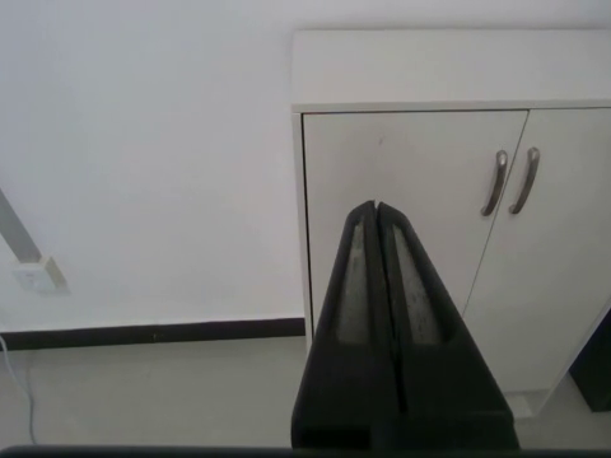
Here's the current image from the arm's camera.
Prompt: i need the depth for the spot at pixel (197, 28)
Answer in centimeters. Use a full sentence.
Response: The estimated depth of the spot at pixel (197, 28) from the camera is 70.9cm.

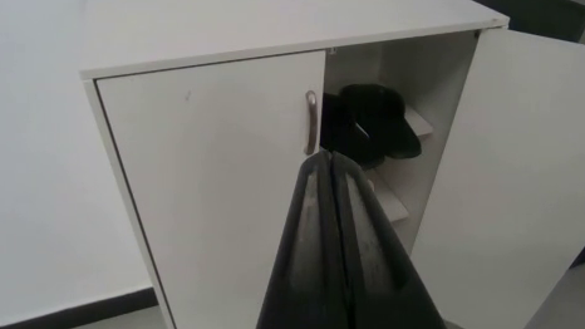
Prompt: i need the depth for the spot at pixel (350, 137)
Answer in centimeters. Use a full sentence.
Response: The estimated depth of the spot at pixel (350, 137) from the camera is 71.8cm.

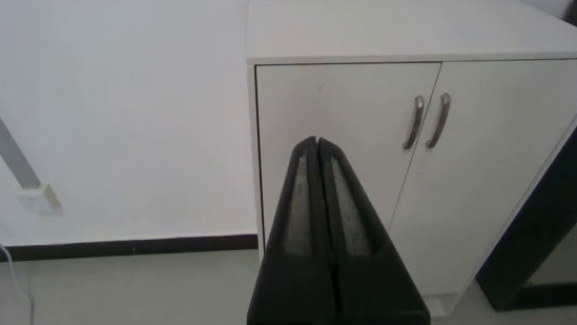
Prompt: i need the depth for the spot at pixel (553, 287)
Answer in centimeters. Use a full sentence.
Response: The estimated depth of the spot at pixel (553, 287) from the camera is 105.9cm.

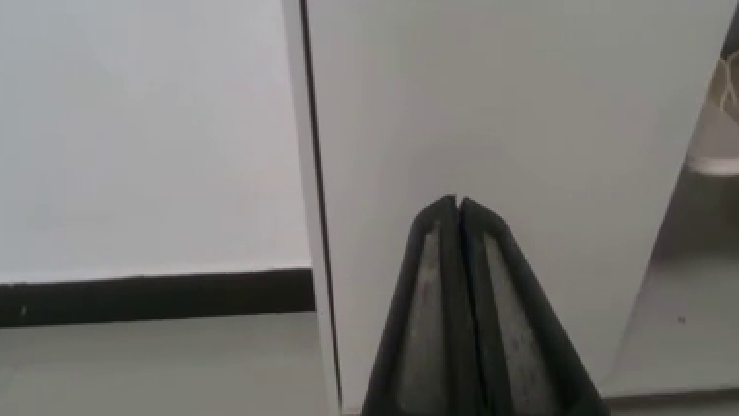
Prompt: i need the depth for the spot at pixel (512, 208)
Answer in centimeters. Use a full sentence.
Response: The estimated depth of the spot at pixel (512, 208) from the camera is 47.2cm.

